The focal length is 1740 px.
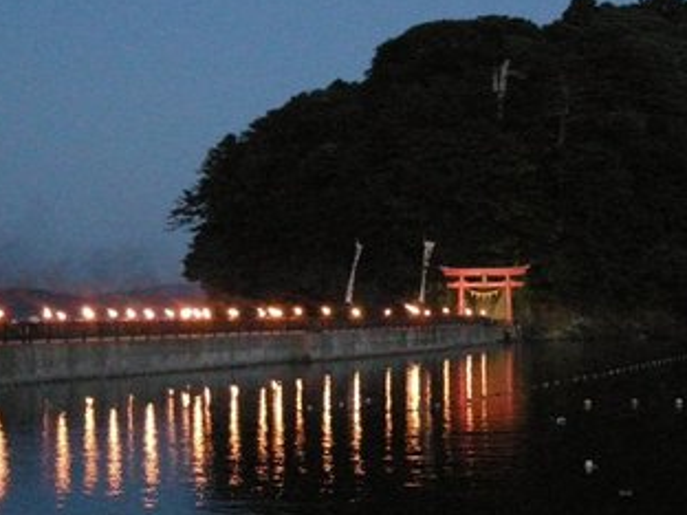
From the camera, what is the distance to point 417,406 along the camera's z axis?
1882 inches

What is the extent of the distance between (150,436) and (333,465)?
6892 millimetres

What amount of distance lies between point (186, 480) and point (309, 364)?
48.3 metres

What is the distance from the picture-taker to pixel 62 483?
28034 mm

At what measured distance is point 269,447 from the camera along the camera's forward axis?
114 feet

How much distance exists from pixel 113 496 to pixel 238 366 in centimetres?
4498

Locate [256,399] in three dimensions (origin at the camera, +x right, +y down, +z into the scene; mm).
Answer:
(-2514, 4131, 50664)

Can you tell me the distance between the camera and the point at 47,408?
45.7 m

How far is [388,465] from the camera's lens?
1224 inches

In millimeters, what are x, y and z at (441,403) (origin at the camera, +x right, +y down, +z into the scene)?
(2757, 4128, 48768)

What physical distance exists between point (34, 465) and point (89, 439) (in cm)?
540

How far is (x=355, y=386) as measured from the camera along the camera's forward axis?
5805cm

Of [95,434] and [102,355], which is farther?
[102,355]

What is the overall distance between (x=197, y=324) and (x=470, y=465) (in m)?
45.3

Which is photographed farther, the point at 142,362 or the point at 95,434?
the point at 142,362

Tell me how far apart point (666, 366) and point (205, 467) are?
150 ft

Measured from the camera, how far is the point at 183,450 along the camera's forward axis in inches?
1342

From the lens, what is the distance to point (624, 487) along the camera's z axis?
2715 centimetres

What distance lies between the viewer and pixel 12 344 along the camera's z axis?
55763 millimetres

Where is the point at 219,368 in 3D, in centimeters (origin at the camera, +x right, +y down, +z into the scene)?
(-490, 442, 6926)
